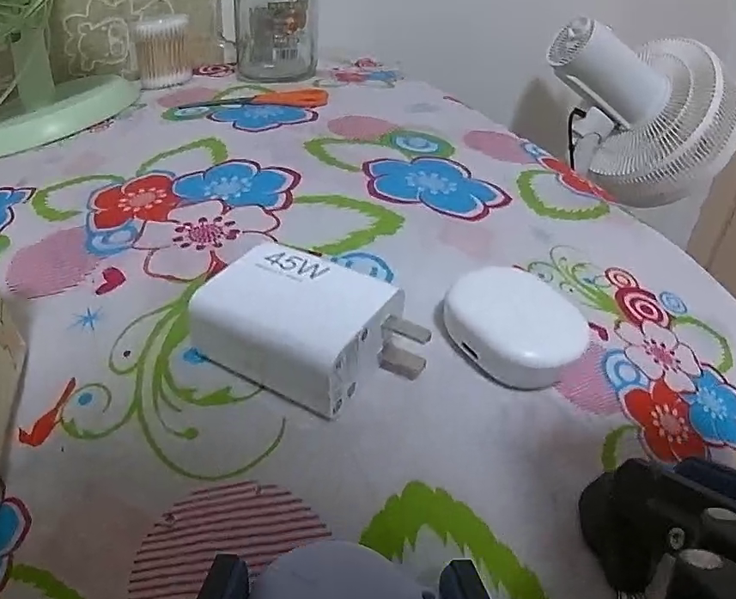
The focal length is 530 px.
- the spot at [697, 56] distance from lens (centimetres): 57.2
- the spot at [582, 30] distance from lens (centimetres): 58.6
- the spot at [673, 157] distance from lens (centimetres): 57.2
